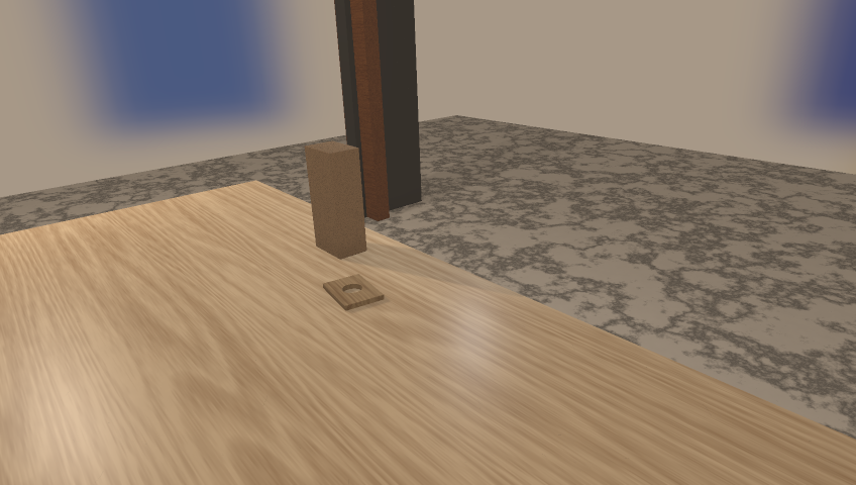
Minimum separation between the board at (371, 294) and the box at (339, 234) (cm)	11
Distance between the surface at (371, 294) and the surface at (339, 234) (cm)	22
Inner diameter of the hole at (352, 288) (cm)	4
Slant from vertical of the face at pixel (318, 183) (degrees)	0
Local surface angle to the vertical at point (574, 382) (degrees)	90
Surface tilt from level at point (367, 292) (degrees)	0
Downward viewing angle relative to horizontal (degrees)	22
